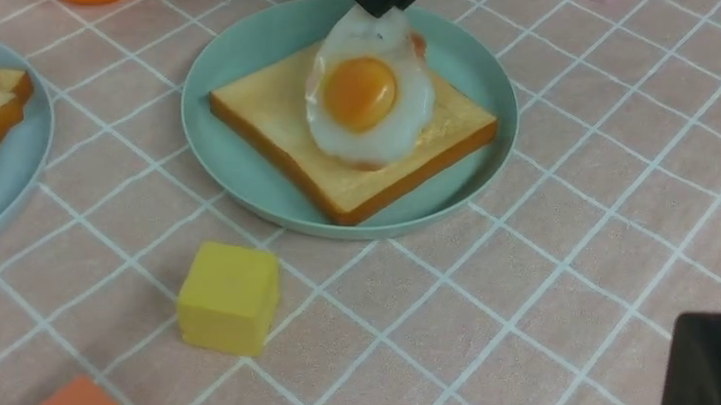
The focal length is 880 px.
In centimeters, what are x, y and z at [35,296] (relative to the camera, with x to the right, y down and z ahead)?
(-15.7, 4.5, 43.7)

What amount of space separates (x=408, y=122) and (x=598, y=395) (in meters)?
0.170

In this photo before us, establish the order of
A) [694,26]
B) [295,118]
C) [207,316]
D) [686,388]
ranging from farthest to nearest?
[694,26], [295,118], [207,316], [686,388]

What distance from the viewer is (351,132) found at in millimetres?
473

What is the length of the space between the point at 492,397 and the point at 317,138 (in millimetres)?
164

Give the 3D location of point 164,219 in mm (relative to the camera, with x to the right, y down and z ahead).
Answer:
(-105, 9, 478)

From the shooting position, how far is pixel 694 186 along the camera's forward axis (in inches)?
21.16

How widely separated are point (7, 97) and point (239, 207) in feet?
0.443

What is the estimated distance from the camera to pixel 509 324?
1.496 feet

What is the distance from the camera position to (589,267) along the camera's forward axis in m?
0.490

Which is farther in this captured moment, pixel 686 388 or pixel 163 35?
pixel 163 35

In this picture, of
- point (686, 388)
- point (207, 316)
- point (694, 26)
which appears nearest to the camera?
point (686, 388)

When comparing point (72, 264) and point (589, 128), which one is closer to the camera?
point (72, 264)

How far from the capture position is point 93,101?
540 mm

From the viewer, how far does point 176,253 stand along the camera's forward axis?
0.464 metres

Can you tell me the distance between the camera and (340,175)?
1.547 feet

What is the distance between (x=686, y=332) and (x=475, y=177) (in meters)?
0.398

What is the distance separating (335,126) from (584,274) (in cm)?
16.0

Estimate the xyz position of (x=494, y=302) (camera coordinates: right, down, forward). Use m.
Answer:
(0.071, 0.052, 0.465)

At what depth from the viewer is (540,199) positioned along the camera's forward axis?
1.713 feet

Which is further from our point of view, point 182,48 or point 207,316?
point 182,48

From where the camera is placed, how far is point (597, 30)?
2.081 ft

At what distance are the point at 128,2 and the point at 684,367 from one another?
0.565m
